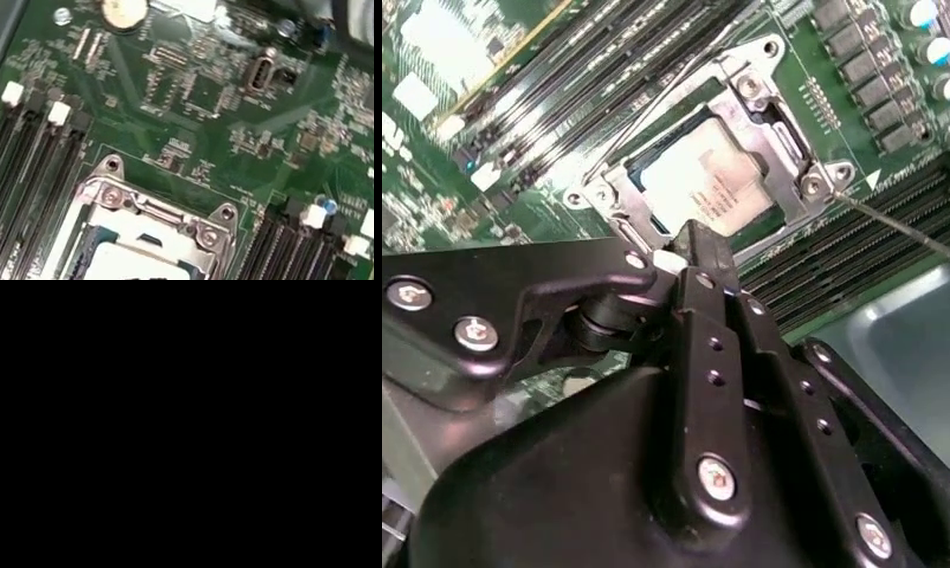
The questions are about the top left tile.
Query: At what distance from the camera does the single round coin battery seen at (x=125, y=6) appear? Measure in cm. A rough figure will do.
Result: 20
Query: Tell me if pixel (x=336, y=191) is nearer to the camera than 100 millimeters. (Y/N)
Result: N
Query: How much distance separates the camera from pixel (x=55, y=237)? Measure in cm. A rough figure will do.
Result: 20
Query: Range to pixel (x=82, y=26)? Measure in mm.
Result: 199
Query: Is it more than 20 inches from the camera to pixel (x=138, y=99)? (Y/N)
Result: N
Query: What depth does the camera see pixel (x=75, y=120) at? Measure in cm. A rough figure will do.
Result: 18
